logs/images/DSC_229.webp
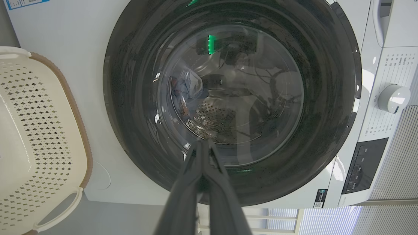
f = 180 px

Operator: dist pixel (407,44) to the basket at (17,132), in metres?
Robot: Around 0.756m, point to point.
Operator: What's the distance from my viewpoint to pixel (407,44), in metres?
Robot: Pixel (407,44) sits about 0.290m away.
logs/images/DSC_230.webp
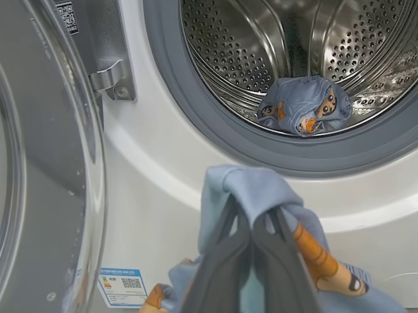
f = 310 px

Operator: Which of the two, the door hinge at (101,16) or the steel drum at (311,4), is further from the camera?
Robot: I'd go with the steel drum.
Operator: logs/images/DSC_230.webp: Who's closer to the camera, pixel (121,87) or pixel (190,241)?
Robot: Going with pixel (121,87).
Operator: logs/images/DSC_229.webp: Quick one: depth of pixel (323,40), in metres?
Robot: The depth is 0.262m.
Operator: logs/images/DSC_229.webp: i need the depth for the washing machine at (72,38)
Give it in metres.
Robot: 0.330m or so.
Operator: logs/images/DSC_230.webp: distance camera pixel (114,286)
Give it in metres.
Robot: 0.476m, roughly.
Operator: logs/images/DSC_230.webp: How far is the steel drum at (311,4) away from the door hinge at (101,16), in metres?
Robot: 0.408m or so.
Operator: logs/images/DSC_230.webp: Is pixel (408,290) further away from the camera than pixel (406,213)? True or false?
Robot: True.
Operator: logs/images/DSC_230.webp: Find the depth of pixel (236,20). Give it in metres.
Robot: Roughly 0.528m.
